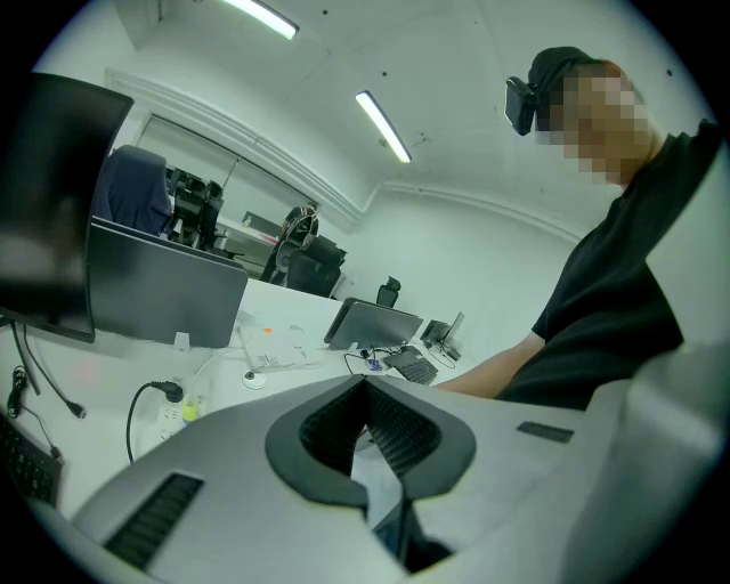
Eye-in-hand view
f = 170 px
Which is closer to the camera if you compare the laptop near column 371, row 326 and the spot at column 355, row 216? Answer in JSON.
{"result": "laptop near column 371, row 326"}
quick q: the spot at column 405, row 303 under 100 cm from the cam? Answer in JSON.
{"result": false}
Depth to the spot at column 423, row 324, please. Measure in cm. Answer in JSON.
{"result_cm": 262.4}
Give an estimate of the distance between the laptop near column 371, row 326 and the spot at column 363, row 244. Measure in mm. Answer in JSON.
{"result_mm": 3222}
